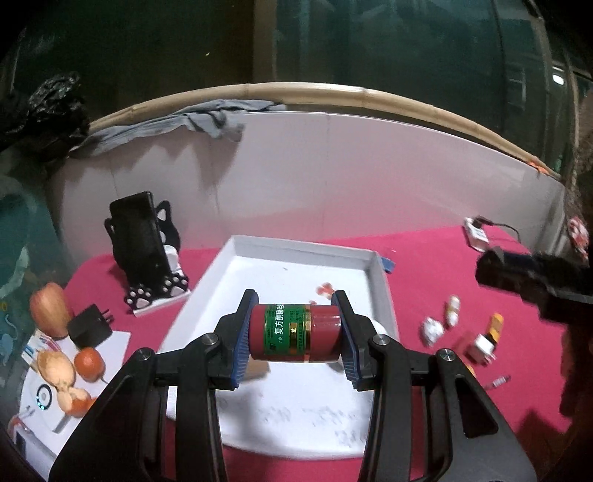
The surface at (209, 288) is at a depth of 0.311 metres.
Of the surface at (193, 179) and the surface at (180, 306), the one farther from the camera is the surface at (193, 179).
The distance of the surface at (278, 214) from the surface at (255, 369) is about 0.278 metres.
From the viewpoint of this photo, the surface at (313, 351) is 0.089 metres away.
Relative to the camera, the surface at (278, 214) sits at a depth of 0.412 metres.
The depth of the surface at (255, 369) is 0.194 metres.
